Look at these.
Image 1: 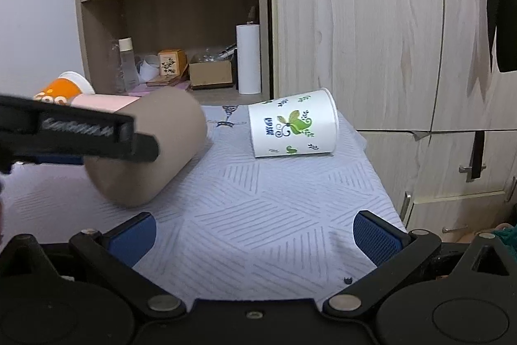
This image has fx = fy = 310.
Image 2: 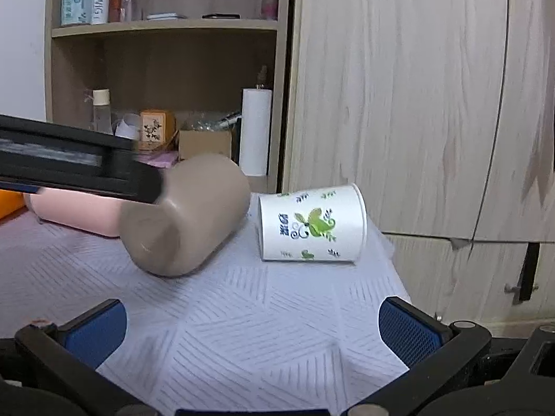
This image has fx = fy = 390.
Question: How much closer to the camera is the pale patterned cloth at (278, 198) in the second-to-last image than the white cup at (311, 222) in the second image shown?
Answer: 52 millimetres

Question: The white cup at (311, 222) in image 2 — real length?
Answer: roughly 87 millimetres

